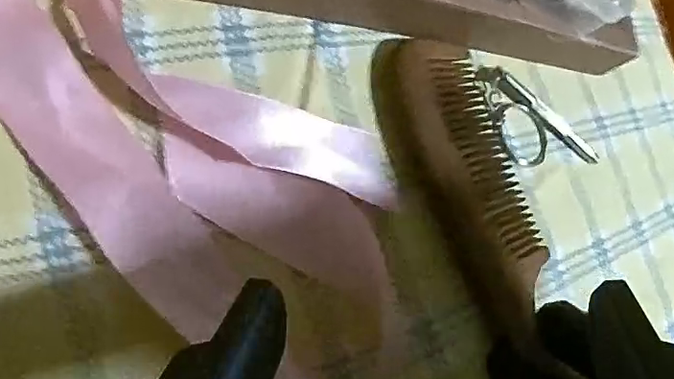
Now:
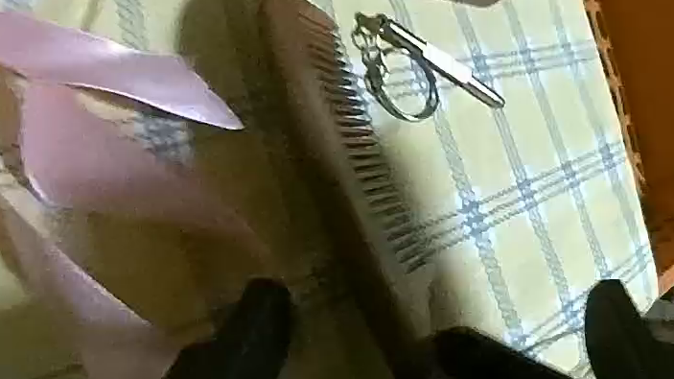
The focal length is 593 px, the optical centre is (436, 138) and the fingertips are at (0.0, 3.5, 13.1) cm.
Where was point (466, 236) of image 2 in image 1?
[595, 268]
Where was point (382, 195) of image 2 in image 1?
[522, 238]
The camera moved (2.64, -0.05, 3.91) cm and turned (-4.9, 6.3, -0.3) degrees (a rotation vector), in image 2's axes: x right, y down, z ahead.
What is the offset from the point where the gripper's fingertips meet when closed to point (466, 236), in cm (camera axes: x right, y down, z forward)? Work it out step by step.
Same point in image 1: (595, 268)
Lens distortion: too large to triangulate
Depth by eye ≈ 18.2 cm
Right of the camera = (x − centre x) × depth ÷ focal length = (466 − 436) × 18.2 ÷ 593 = 0.9 cm
Down from the camera = (y − centre y) × depth ÷ focal length = (236 − 138) × 18.2 ÷ 593 = 3.0 cm
Offset = (right, down, depth) − fingertips = (0.9, 3.0, 18.2) − (0.0, 3.5, 13.1) = (0.9, -0.5, 5.1) cm
Between the fingers? no
